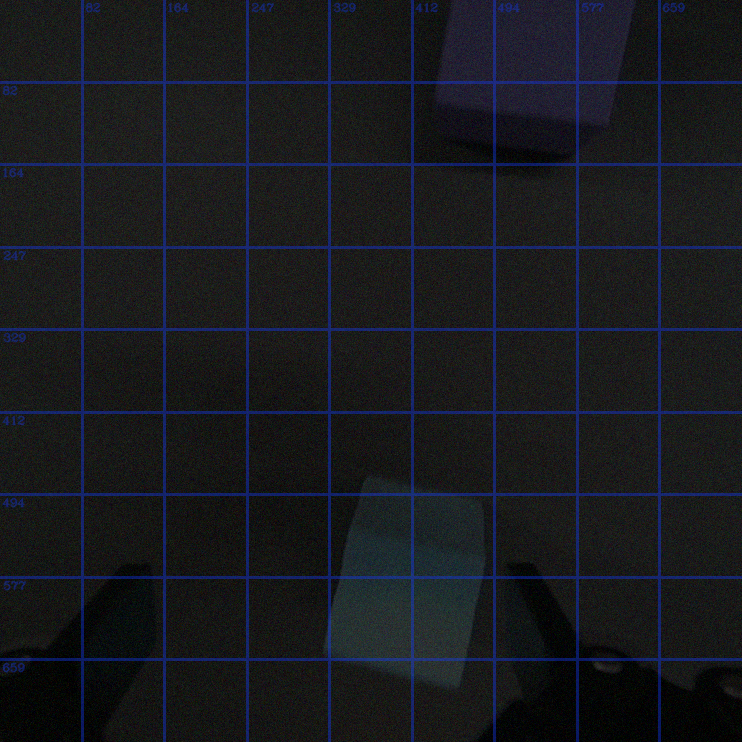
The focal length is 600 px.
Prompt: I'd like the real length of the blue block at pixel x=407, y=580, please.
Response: 0.09 m.

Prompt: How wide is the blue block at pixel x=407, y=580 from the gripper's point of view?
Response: 0.05 m.

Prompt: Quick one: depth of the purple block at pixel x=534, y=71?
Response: 0.21 m.

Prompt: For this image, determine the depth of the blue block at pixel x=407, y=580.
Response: 0.23 m.

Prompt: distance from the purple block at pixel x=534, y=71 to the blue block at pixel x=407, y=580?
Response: 0.20 m.

